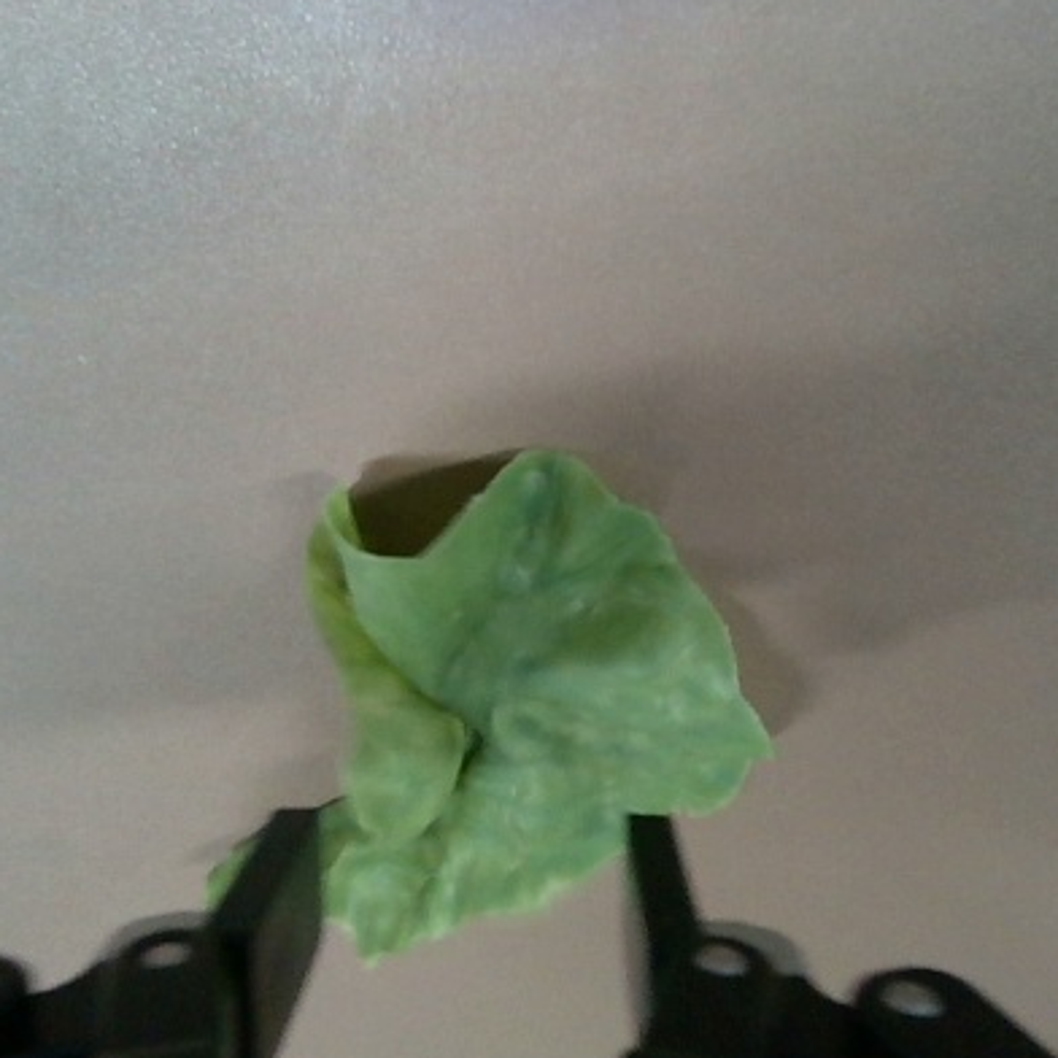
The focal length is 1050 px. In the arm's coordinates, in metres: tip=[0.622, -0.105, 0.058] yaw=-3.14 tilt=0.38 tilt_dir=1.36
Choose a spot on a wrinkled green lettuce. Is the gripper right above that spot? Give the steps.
Wrinkled green lettuce: at (538, 667)
Where the gripper would land: (496, 758)
Gap right in the picture ≈ 0.008 m
Gap up in the picture ≈ 0.018 m
Picture right, in the arm's axes = (cos(yaw), sin(yaw)) = (cos(-3.14), sin(-3.14)) = (-1.000, -0.002)
Picture up, in the arm's axes = (-sin(yaw), cos(yaw)) = (0.002, -1.000)
Move = gap right × picture right + gap up × picture up = 0.008 × (-1.000, -0.002) + 0.018 × (0.002, -1.000) = (-0.008, -0.018) m
Target = tip + move = (0.622, -0.105) + (-0.008, -0.018) = (0.614, -0.123) m
Length of the move = √((-0.008)² + (-0.018)²) = 0.01970 m
Lined up (within 0.02 m)? 0.01970 < 0.02, so yes
